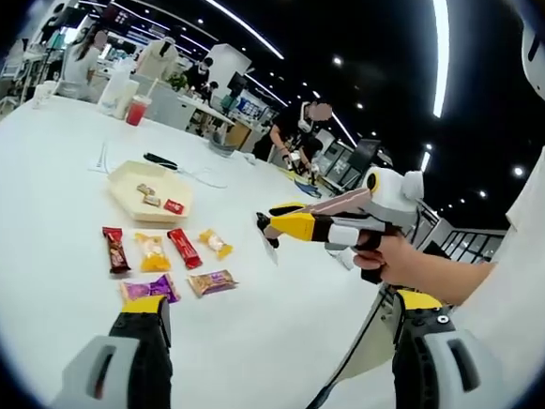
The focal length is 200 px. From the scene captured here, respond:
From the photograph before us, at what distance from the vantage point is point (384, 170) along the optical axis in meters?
0.221

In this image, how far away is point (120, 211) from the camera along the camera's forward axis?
29.7 cm

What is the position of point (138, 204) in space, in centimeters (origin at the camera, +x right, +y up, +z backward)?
(-27.6, 0.1, -34.1)

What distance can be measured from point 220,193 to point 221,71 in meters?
5.484

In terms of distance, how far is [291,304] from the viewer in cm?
37.4

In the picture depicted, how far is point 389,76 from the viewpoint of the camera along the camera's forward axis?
2.462 meters

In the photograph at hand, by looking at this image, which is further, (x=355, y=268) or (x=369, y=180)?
(x=355, y=268)

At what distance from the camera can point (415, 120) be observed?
9.962ft

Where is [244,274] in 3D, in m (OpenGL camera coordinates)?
(-0.057, -0.140, -0.377)

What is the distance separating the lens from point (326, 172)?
571.0 cm

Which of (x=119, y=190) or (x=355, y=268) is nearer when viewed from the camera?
(x=119, y=190)

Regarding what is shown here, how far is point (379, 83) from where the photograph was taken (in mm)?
2857

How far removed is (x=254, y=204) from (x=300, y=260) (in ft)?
0.886

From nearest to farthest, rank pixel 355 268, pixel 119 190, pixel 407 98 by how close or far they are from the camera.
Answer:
pixel 119 190, pixel 355 268, pixel 407 98

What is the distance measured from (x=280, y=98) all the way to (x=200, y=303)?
608.6 cm

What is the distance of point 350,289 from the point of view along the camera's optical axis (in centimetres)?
56.6

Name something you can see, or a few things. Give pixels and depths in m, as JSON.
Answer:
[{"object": "smaller yellow packet", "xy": [215, 243], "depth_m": 0.385}, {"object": "pale yellow hexagonal tray", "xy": [150, 194], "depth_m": 0.384}, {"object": "dark red bar", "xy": [114, 249], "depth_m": 0.219}, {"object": "purple packet", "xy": [149, 289], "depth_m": 0.211}, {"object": "brown packet", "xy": [213, 281], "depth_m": 0.295}, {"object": "red drink cup", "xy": [138, 111], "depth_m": 0.622}]

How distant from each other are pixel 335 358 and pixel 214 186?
0.598 metres
